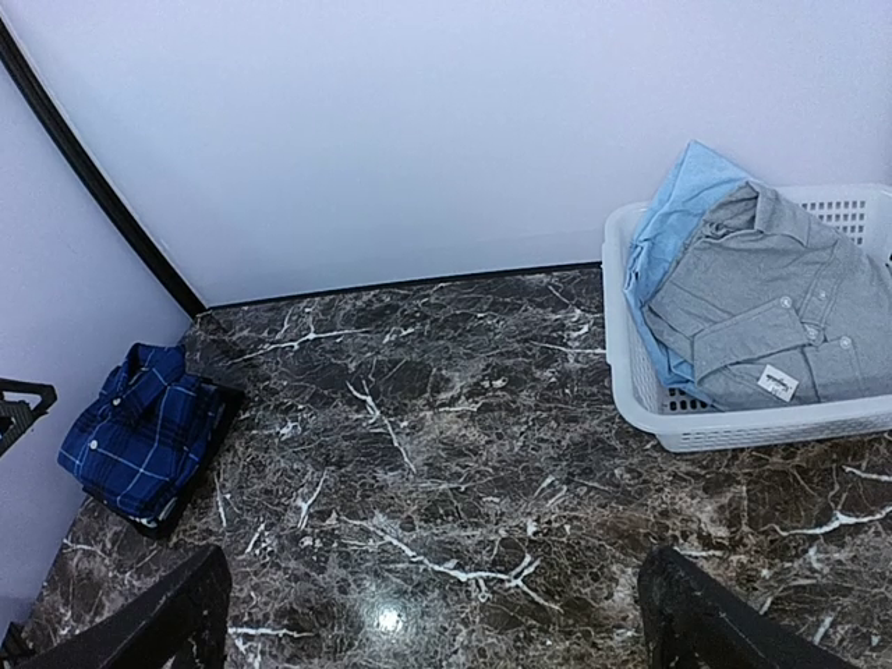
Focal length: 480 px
Q: Would moving right or moving left take the gripper away from the light blue shirt seen at (701, 177)?
A: left
B: right
A: A
Q: Which vertical direction in the image should the gripper move in to line up with the light blue shirt seen at (701, 177)?
A: down
B: up
A: B
Q: which direction does the grey cloth seen at (772, 303) need to go to line up with the gripper, right or left as seen in the picture?
A: left
B: right
A: A
Q: To head to the light blue shirt seen at (701, 177), should the grey cloth seen at (772, 303) move down or up in the image?
A: down
B: up
A: B
Q: Would the fingertips undershoot the level of the light blue shirt seen at (701, 177) were the gripper moved 6 in forward along its axis?
A: Yes
B: No
A: A
